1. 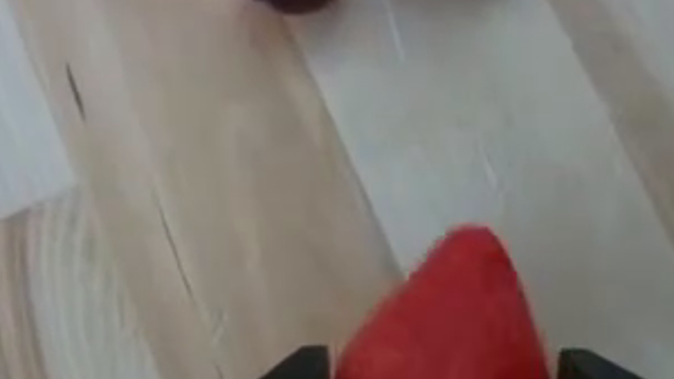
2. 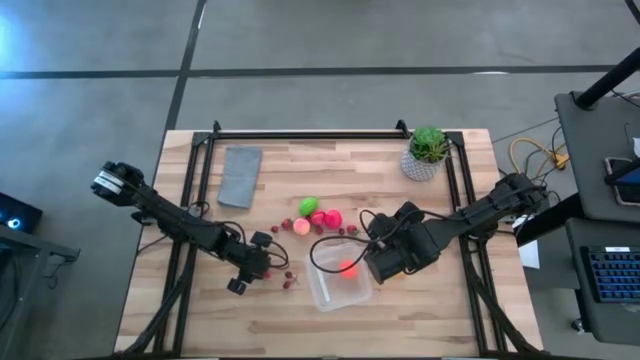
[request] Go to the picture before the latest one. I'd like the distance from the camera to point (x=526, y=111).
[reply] ~0.126 meters
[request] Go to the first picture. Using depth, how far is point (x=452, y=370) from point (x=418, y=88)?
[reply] ~0.051 meters
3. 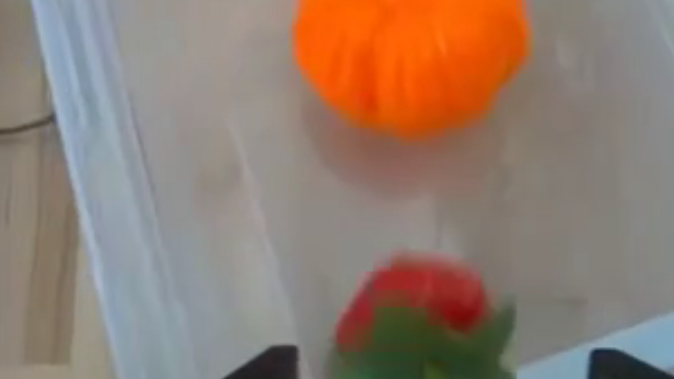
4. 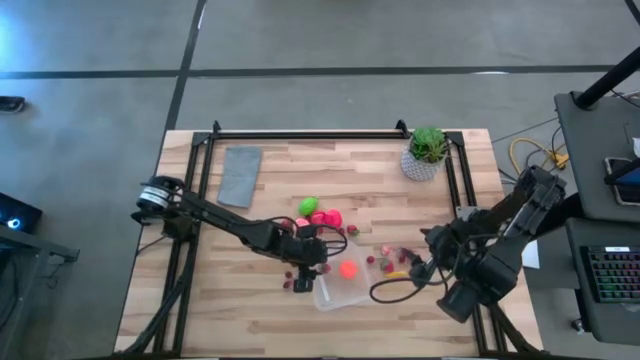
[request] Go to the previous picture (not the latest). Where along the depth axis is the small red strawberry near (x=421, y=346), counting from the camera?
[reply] ~0.131 meters
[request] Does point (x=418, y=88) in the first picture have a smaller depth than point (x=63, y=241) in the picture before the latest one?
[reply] yes
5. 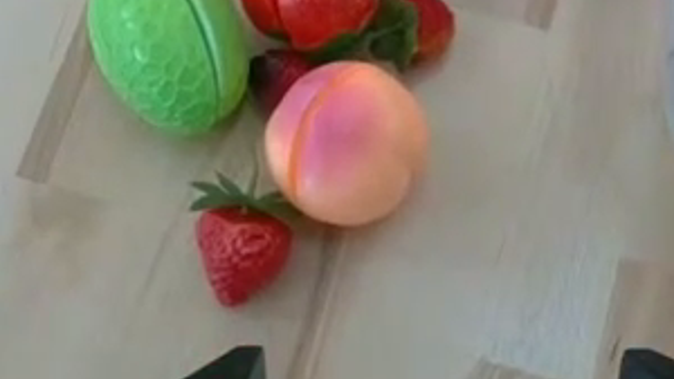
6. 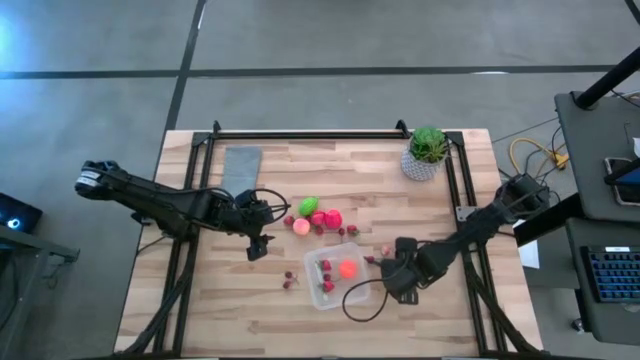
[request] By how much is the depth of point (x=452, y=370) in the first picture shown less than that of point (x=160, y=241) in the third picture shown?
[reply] 0.076 meters
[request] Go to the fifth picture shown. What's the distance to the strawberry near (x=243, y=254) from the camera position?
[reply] ~0.243 meters
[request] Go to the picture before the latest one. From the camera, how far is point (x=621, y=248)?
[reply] ~0.254 meters
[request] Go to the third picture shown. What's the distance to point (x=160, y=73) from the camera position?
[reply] ~0.190 meters
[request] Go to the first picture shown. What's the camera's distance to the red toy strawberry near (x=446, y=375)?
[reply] ~0.100 meters
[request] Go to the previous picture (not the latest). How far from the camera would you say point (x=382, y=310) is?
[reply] ~0.252 meters
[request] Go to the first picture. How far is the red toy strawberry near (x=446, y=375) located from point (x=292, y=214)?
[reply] ~0.039 meters
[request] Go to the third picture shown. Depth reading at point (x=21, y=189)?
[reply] ~0.179 meters
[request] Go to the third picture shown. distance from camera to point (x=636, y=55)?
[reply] ~0.195 meters
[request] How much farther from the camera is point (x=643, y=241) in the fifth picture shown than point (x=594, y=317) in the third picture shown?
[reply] 0.082 meters
